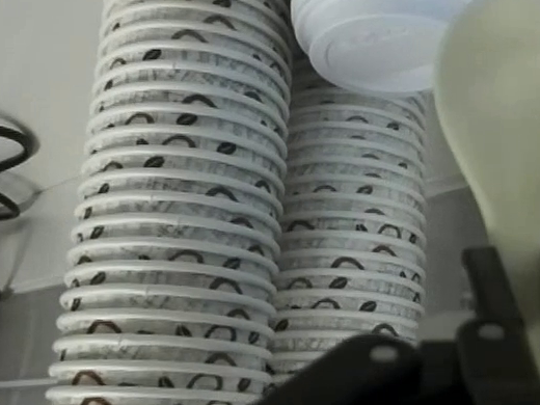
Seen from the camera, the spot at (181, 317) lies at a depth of 30.9 centimeters.
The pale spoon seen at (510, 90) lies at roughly 16.5 centimeters from the camera.
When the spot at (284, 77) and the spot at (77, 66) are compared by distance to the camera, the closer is the spot at (284, 77).
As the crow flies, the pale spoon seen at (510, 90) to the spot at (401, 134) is 23.8 centimeters.
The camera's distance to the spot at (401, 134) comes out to 40.2 centimeters.
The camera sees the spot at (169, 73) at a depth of 34.0 centimeters.
